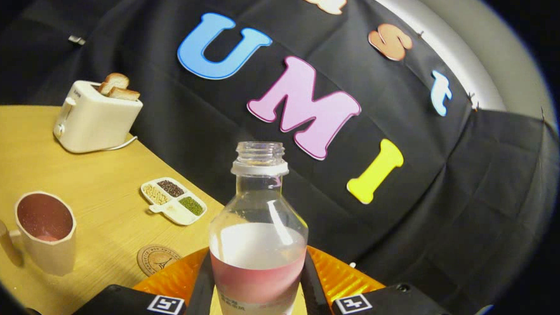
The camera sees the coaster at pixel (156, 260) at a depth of 25.3 centimetres.
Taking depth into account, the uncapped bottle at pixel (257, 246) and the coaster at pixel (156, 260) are 27.8 centimetres apart.
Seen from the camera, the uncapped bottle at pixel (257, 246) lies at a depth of 9.6 centimetres.
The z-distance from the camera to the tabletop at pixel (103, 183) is 33.8 centimetres.
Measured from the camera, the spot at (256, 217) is 10.3 centimetres away.
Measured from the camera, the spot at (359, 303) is 6.2 centimetres away.
